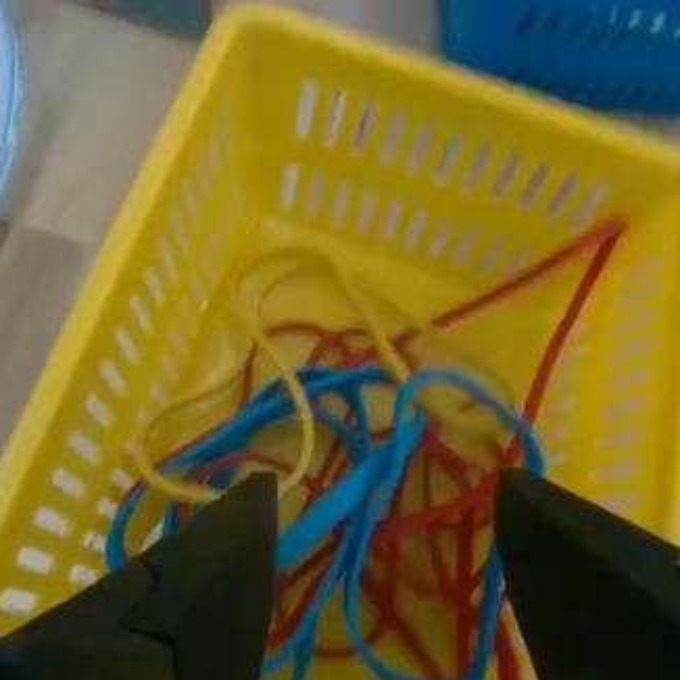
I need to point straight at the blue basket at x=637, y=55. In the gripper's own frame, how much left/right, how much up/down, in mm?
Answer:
78 right and 78 up
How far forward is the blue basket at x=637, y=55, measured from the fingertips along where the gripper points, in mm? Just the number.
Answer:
120
